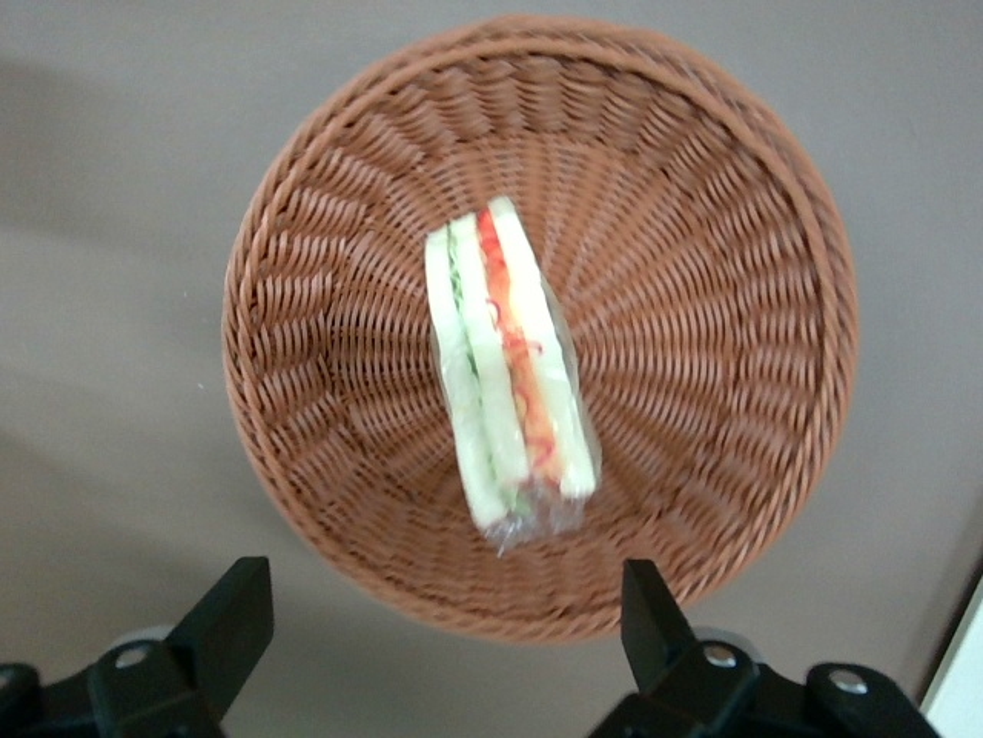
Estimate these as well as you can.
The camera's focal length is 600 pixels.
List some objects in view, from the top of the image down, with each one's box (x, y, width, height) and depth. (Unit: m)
1. brown wicker basket: [223, 17, 633, 624]; 0.304 m
2. wrapped sandwich: [425, 198, 176, 352]; 0.217 m

